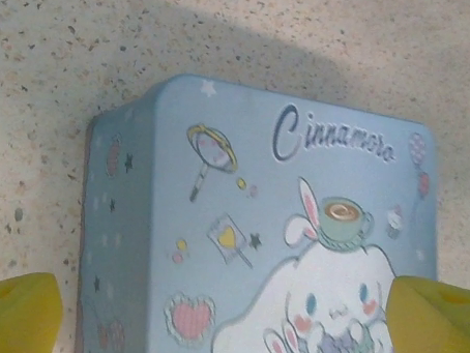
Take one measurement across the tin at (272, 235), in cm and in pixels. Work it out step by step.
Real size ≈ 18.3 cm
Endpoints: (81, 235), (436, 235)
Size in pixels = 436 − 81 = 355 px
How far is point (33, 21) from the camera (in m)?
0.177
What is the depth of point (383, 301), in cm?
18.7
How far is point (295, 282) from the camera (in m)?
0.155
